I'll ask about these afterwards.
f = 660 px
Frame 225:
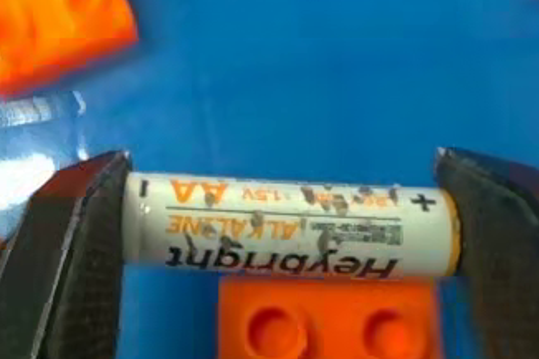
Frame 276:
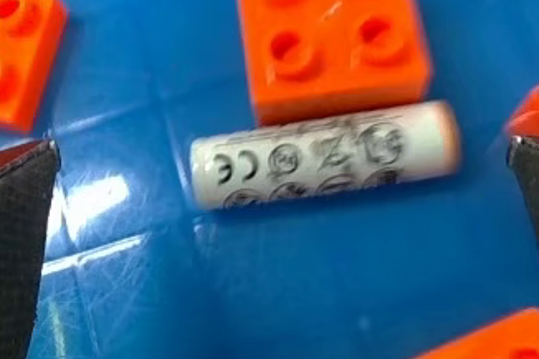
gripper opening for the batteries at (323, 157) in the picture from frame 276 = 0.6 inches
